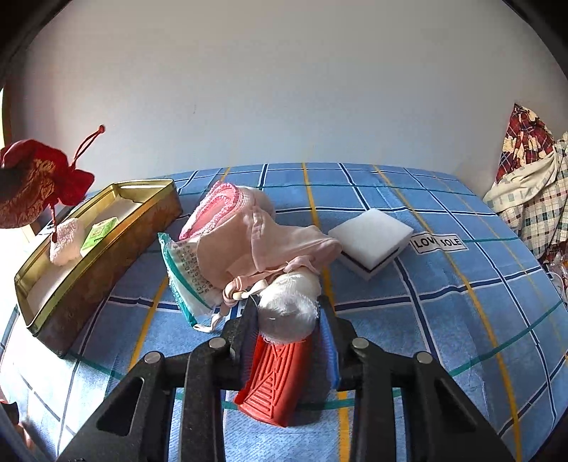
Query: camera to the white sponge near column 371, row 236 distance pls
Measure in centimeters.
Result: 19.9 cm
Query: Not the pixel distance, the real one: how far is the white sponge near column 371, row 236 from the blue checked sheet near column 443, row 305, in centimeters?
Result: 9.9 cm
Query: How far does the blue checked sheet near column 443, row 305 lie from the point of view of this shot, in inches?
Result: 6.1 in
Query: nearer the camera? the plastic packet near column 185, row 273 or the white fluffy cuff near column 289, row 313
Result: the white fluffy cuff
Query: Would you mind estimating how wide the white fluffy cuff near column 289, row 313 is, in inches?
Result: 1.2 in
